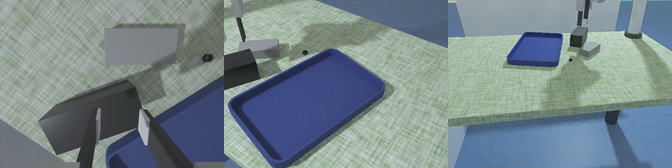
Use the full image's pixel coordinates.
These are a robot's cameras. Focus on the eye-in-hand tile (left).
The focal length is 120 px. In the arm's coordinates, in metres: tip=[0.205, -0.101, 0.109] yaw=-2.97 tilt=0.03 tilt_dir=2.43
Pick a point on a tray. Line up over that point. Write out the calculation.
Tray: at (183, 130)
Spot straight below the gripper: (116, 103)
Offset right in the picture ≈ 0.136 m
Offset up in the picture ≈ -0.073 m
Picture right, in the arm's axes = (cos(yaw), sin(yaw)) = (cos(-2.97), sin(-2.97)) = (-0.985, -0.171)
Picture up, in the arm's axes = (-sin(yaw), cos(yaw)) = (0.171, -0.985)
Move = offset right × picture right + offset up × picture up = 0.136 × (-0.985, -0.171) + (-0.073) × (0.171, -0.985) = (-0.146, 0.049) m
New position = tip + move = (0.205, -0.101) + (-0.146, 0.049) = (0.059, -0.052) m
Distance to move = √((-0.146)² + 0.049²) = 0.154 m
Lined up before the move (within 0.02 m)? 0.154 ≥ 0.02, so no
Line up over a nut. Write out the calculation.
Nut: at (209, 57)
Spot straight below the gripper: (116, 103)
Offset right in the picture ≈ 0.159 m
Offset up in the picture ≈ 0.062 m
Picture right, in the arm's axes = (cos(yaw), sin(yaw)) = (cos(-2.97), sin(-2.97)) = (-0.985, -0.171)
Picture up, in the arm's axes = (-sin(yaw), cos(yaw)) = (0.171, -0.985)
Move = offset right × picture right + offset up × picture up = 0.159 × (-0.985, -0.171) + 0.062 × (0.171, -0.985) = (-0.146, -0.088) m
New position = tip + move = (0.205, -0.101) + (-0.146, -0.088) = (0.059, -0.189) m
Distance to move = √((-0.146)² + (-0.088)²) = 0.170 m
Lined up before the move (within 0.02 m)? 0.170 ≥ 0.02, so no
